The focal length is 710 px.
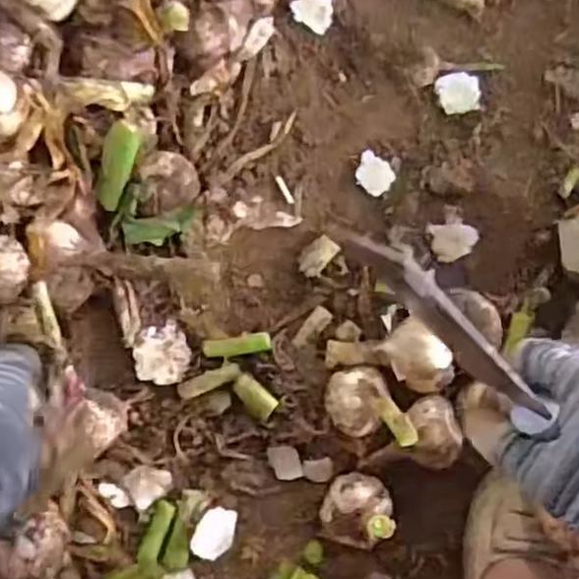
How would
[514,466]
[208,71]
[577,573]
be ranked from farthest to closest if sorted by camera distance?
[208,71], [577,573], [514,466]

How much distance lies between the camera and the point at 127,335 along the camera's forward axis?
1.680 feet

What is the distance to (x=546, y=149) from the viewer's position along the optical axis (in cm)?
52.1

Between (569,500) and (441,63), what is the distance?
340mm

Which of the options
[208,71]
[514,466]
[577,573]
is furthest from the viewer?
[208,71]

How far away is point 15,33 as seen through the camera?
1.474 feet

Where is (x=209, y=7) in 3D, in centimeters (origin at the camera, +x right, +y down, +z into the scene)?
(-5.4, -19.0, 47.6)

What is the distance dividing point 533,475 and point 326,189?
265 mm

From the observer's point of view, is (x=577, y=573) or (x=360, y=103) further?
(x=360, y=103)

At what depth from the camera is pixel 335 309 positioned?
0.512m

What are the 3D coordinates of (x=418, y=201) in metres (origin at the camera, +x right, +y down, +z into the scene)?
(0.095, -0.065, 0.521)

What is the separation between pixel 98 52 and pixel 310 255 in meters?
0.197

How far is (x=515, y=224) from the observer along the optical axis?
524mm

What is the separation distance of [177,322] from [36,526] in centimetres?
15.9

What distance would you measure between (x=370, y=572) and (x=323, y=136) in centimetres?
31.3

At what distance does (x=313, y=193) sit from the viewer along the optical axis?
1.704ft

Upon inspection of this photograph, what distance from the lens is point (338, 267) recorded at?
1.683ft

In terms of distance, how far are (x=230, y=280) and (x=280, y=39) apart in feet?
0.593

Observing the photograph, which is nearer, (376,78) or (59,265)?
(59,265)

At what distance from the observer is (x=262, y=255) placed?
20.41 inches

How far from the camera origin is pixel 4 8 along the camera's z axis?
0.431 metres

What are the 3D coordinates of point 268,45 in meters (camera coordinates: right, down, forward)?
(-0.016, -0.178, 0.518)
